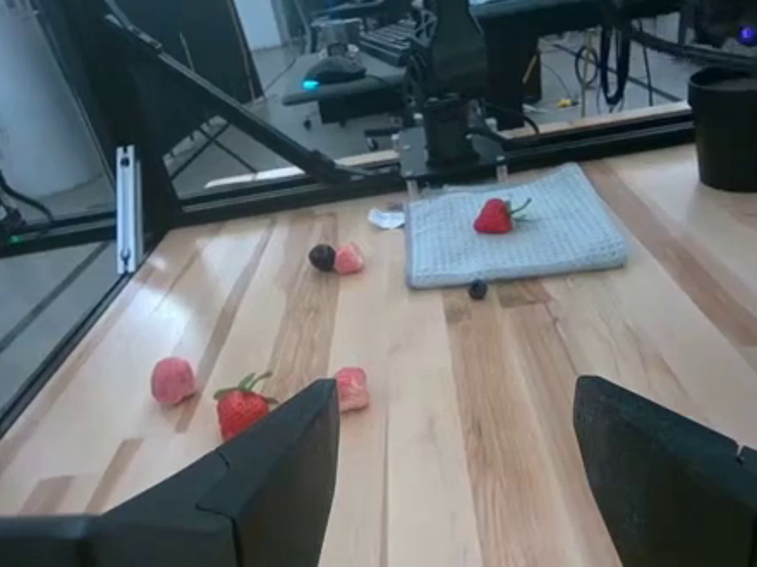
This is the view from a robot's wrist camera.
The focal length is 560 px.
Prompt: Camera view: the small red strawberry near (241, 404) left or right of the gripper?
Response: left

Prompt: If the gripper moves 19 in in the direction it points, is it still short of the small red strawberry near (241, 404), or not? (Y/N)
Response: N

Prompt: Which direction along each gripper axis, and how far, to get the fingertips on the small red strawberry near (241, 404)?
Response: 4.3 in to the left; 4.7 in down; 7.7 in forward

